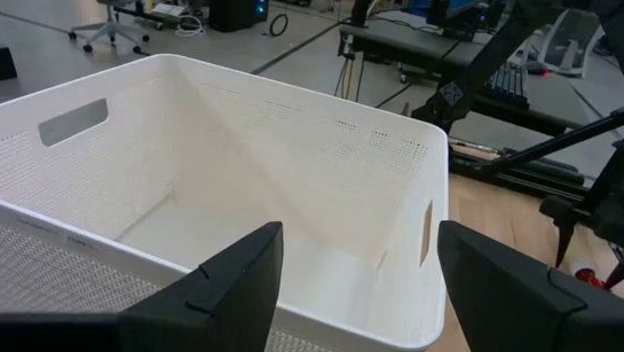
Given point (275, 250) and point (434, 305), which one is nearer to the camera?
point (275, 250)

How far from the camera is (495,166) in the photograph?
0.744 metres

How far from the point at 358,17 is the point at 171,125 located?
87.7cm

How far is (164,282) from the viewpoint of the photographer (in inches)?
8.24

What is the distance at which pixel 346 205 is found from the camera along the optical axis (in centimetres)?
48.9

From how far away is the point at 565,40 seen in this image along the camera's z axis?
3343 millimetres

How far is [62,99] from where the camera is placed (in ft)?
1.185

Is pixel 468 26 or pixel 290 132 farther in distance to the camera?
pixel 468 26

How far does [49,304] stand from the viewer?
28.2 cm

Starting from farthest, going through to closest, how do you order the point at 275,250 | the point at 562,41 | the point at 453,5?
the point at 562,41 > the point at 453,5 > the point at 275,250

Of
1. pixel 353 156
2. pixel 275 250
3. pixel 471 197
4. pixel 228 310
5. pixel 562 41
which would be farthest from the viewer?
pixel 562 41

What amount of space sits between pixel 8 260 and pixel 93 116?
0.655ft

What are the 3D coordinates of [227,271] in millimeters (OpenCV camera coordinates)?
(-16, 18, 73)

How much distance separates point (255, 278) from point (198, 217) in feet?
1.580

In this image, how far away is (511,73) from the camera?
119.5 cm

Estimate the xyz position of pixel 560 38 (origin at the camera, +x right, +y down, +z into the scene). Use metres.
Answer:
(2.349, -1.299, 3.347)

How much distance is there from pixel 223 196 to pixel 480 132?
0.732 m

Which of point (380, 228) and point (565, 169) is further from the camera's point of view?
point (565, 169)

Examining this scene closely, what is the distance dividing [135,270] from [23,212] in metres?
0.074

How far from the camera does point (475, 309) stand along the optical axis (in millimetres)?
84

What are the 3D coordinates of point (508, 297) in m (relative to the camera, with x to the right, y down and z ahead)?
(0.039, 0.024, 0.071)

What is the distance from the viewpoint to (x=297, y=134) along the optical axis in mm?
468
